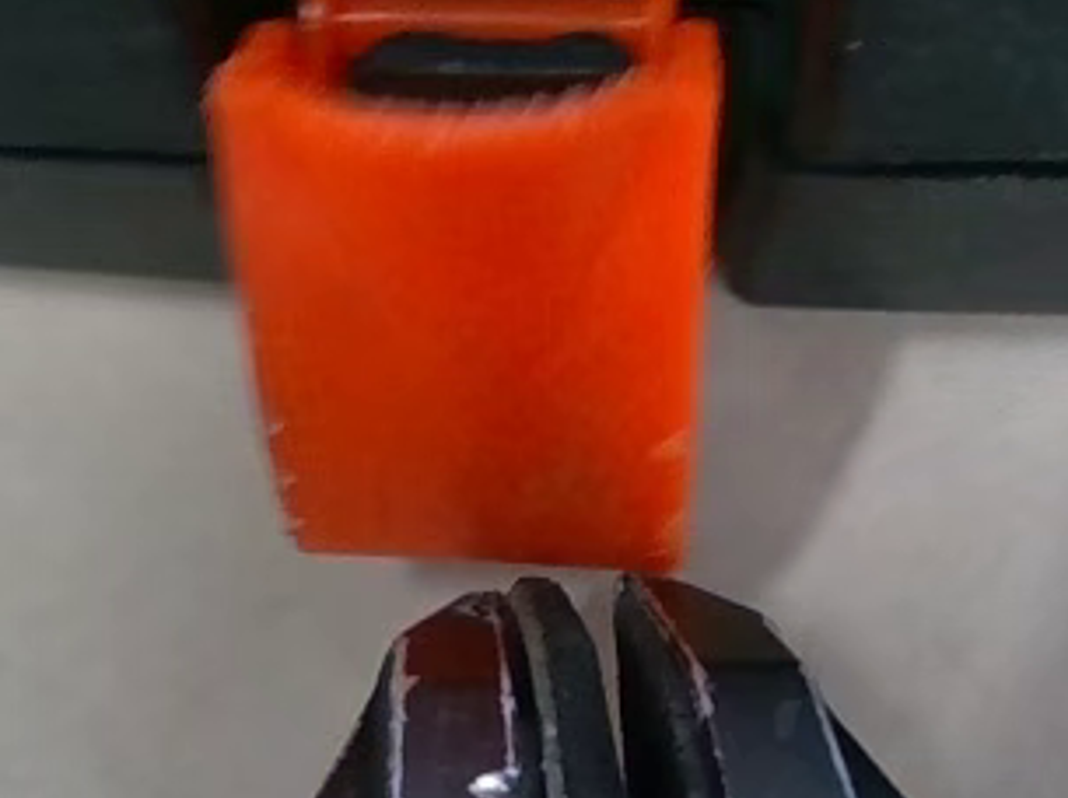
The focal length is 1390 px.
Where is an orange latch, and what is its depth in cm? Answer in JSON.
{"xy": [460, 271], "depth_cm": 7.4}
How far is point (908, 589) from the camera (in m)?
0.100
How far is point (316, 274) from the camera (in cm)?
7.5
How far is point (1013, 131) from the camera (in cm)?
7.7
